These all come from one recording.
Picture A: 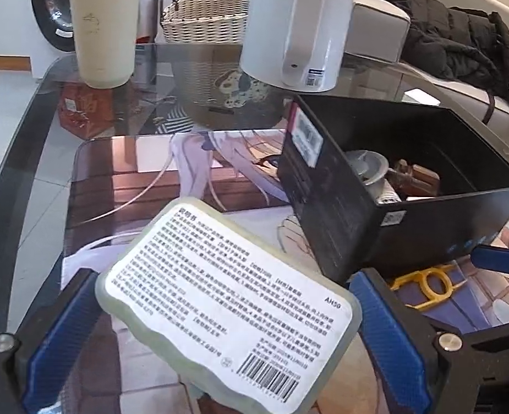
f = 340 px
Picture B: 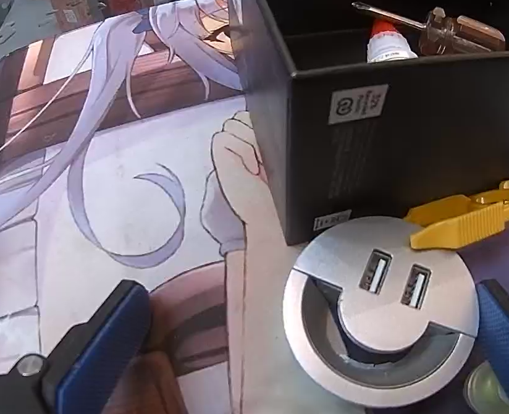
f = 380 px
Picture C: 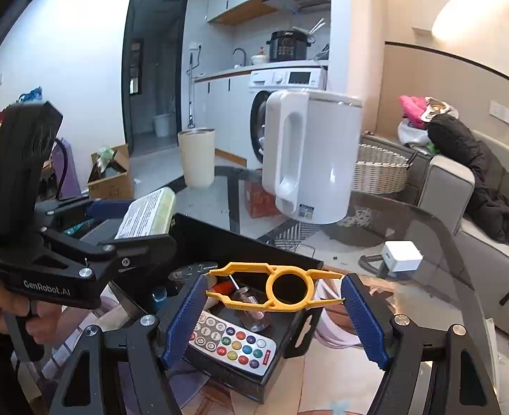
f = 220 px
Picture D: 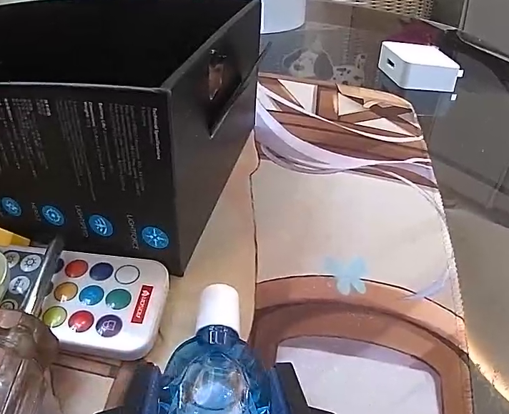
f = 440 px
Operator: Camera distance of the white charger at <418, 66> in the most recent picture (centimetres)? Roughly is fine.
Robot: Its depth is about 31 cm.
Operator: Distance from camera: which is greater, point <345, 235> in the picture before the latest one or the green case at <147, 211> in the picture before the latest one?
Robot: It would be point <345, 235> in the picture before the latest one.
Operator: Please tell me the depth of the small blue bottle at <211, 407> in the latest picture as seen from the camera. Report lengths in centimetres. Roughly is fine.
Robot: 10 cm.
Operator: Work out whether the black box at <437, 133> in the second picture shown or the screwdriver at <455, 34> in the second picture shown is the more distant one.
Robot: I think the screwdriver.
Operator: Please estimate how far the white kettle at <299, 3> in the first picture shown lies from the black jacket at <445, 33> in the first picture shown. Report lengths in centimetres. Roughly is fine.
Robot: approx 104 cm
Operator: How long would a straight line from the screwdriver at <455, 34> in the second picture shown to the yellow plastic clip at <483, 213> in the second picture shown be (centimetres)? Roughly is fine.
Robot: Roughly 11 cm.
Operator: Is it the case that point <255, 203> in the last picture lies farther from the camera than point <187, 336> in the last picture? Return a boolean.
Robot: True
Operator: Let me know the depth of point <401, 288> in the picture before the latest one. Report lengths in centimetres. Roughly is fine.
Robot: 23 cm from the camera.
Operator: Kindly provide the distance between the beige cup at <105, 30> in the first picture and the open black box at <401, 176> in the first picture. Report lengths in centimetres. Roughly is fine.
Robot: That's roughly 33 cm.
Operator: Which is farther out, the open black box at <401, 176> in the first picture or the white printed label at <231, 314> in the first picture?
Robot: The open black box is more distant.
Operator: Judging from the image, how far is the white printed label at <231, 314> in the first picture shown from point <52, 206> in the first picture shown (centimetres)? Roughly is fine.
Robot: Somewhere around 18 cm.
